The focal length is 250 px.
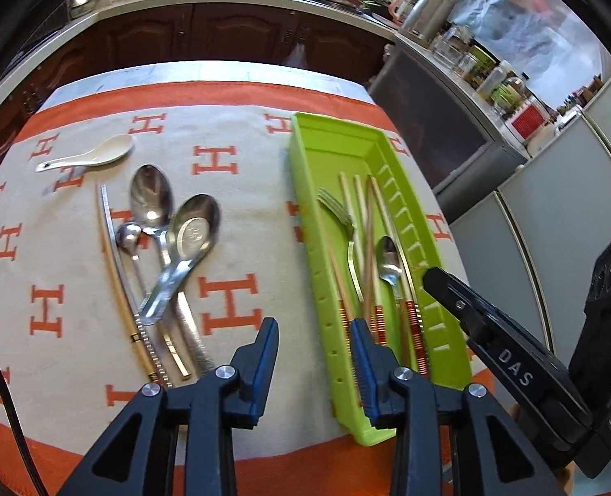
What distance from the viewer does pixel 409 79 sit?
0.68 metres

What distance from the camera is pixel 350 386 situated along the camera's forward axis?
138mm

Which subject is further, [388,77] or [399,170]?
[388,77]

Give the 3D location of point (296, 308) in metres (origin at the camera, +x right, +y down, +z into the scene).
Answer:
(-0.007, 0.048, 0.197)

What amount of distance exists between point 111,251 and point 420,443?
0.23m

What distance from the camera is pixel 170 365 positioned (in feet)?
0.48

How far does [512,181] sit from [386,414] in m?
0.65

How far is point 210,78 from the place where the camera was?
31.8cm

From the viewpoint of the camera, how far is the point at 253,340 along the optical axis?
0.17m

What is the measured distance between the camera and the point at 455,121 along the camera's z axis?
0.56 metres

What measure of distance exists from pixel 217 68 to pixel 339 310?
43.9 centimetres

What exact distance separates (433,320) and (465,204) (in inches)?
22.79

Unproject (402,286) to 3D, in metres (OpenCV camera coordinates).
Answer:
(0.094, 0.037, 0.231)

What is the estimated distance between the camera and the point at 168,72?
305 millimetres

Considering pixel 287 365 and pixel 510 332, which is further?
pixel 287 365

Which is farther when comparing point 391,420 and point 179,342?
point 179,342

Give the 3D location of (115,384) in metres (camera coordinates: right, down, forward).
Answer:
(-0.141, 0.097, 0.124)

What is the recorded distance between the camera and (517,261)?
434mm

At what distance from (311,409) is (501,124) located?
0.85m

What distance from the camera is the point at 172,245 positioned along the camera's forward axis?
0.606 ft

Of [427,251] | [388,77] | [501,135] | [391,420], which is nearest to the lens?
[391,420]

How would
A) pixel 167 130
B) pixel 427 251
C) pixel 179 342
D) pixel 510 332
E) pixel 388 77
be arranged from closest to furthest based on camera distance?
1. pixel 510 332
2. pixel 179 342
3. pixel 427 251
4. pixel 167 130
5. pixel 388 77

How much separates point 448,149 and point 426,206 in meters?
0.44
